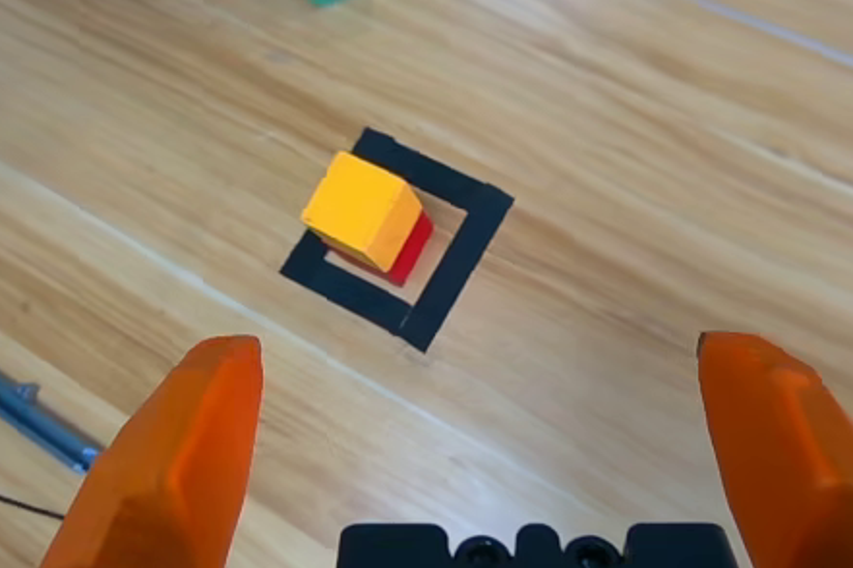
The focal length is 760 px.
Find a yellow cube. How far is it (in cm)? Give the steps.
Location: (362, 209)
Edge pixels: (320, 185), (407, 236)
Span in pixels = √((407 − 320)² + (236 − 185)²) = 101 px
Physical span ≈ 5.0 cm
Distance from the camera = focal length × physical span / span in pixels = 760 × 5.0 / 101 = 37.6 cm
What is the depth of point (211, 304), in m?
0.452
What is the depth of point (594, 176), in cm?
42.8
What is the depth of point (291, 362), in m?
0.437
